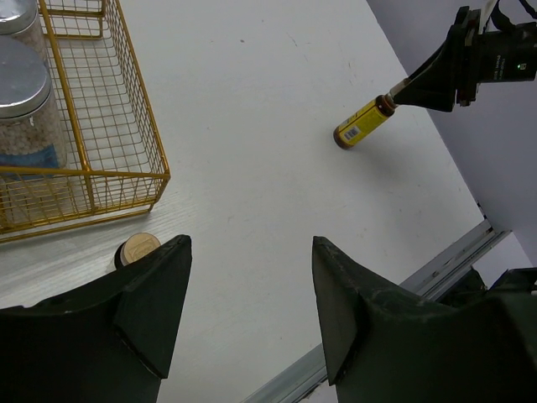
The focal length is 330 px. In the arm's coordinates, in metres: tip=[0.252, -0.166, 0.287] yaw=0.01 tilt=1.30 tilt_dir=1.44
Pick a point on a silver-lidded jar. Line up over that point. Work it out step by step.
Silver-lidded jar: at (19, 16)
Where the gripper would land: (152, 298)
Offset right in the image: about -0.140 m
Offset up in the image: about 0.164 m
Image right, in the arm's axes = (cos(yaw), sin(yaw)) = (cos(0.01), sin(0.01)) = (1.000, 0.010)
Image up, in the arm's axes = (-sin(yaw), cos(yaw)) = (-0.010, 1.000)
Move = offset right * image right + offset up * image up = -0.140 * (1.000, 0.010) + 0.164 * (-0.010, 1.000) = (-0.142, 0.163) m
Goal = tip + move = (0.252, -0.166) + (-0.142, 0.163) = (0.110, -0.003) m
Length of the move = sqrt((-0.142)^2 + 0.163^2) = 0.216 m
Lined up before the move (within 0.02 m)? 0.216 >= 0.02, so no
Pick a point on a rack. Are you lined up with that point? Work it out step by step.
Rack: at (92, 91)
Where the gripper would land: (152, 298)
Offset right in the image: about -0.109 m
Offset up in the image: about 0.248 m
Image right, in the arm's axes = (cos(yaw), sin(yaw)) = (cos(0.01), sin(0.01)) = (1.000, 0.010)
Image up, in the arm's axes = (-sin(yaw), cos(yaw)) = (-0.010, 1.000)
Move = offset right * image right + offset up * image up = -0.109 * (1.000, 0.010) + 0.248 * (-0.010, 1.000) = (-0.111, 0.247) m
Goal = tip + move = (0.252, -0.166) + (-0.111, 0.247) = (0.141, 0.081) m
Length of the move = sqrt((-0.111)^2 + 0.247^2) = 0.271 m
Lined up (within 0.02 m)? 0.271 >= 0.02, so no
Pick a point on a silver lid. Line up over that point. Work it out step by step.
Silver lid: at (25, 77)
Where the gripper would land: (152, 298)
Offset right in the image: about -0.125 m
Offset up in the image: about 0.115 m
Image right, in the arm's axes = (cos(yaw), sin(yaw)) = (cos(0.01), sin(0.01)) = (1.000, 0.010)
Image up, in the arm's axes = (-sin(yaw), cos(yaw)) = (-0.010, 1.000)
Move = offset right * image right + offset up * image up = -0.125 * (1.000, 0.010) + 0.115 * (-0.010, 1.000) = (-0.126, 0.114) m
Goal = tip + move = (0.252, -0.166) + (-0.126, 0.114) = (0.126, -0.052) m
Length of the move = sqrt((-0.126)^2 + 0.114^2) = 0.170 m
Lined up before the move (within 0.02 m)? 0.170 >= 0.02, so no
